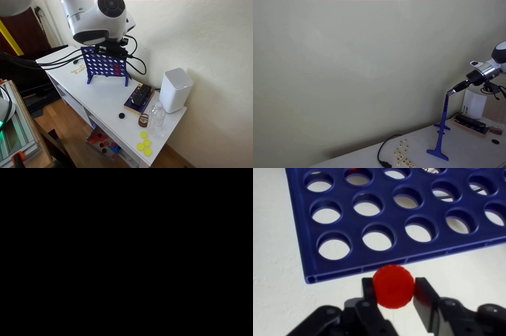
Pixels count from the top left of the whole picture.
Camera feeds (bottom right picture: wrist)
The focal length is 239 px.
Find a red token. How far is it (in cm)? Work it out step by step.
Pixel: (393, 284)
Opposite edges: (389, 265), (399, 308)
Span in pixels = sqrt((399 - 389)^2 + (308 - 265)^2) = 44 px
Actual span ≈ 2.9 cm
Depth = focal length * actual span / span in pixels = 239 * 2.9 / 44 = 15.8 cm
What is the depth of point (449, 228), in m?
0.187
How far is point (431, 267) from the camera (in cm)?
56.0
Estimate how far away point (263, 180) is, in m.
0.330
